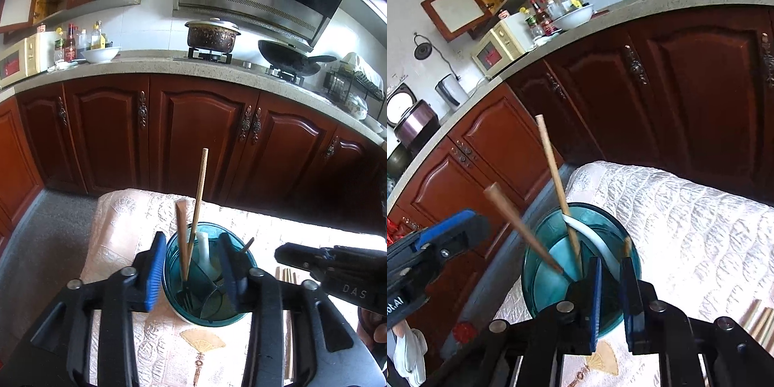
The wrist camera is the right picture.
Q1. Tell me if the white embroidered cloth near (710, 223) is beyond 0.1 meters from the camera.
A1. yes

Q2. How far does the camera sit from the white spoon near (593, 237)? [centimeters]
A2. 19.7

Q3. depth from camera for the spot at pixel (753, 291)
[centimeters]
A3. 16.9

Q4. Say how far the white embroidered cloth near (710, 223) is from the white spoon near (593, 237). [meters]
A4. 0.141

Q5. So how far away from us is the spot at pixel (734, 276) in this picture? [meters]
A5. 0.190

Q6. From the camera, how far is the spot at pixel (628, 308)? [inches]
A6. 2.9

